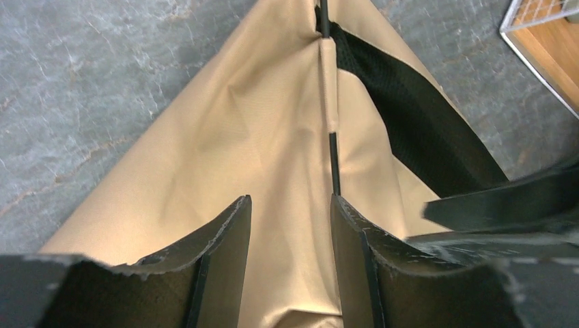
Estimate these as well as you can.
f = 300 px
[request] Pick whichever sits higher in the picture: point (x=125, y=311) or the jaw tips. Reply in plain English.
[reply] In the picture, the jaw tips appear higher than point (x=125, y=311).
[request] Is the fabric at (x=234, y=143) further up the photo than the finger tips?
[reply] Yes.
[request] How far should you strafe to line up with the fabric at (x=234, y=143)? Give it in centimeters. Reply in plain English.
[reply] Taken left-right from the claw, the fabric at (x=234, y=143) is located 4.9 centimeters left.
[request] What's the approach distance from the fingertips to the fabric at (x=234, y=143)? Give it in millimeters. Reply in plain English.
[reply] Measured along the approach axis, the fingertips are short of the fabric at (x=234, y=143) by 95 millimeters.
